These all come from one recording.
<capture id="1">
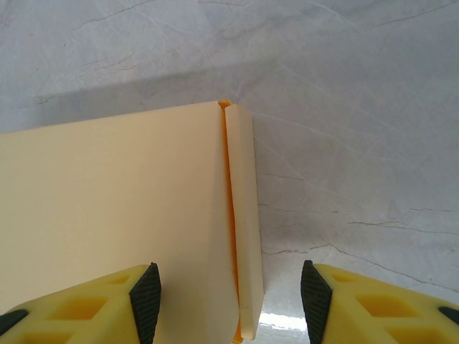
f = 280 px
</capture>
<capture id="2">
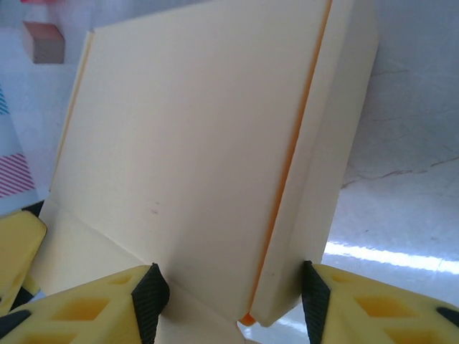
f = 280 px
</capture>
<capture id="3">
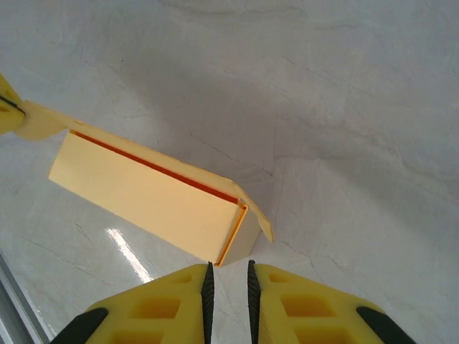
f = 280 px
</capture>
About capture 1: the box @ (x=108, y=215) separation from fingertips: 6 centimeters
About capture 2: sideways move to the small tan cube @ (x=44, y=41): 19 centimeters left
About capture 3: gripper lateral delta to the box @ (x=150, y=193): 5 centimeters left
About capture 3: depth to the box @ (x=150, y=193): 18 centimeters
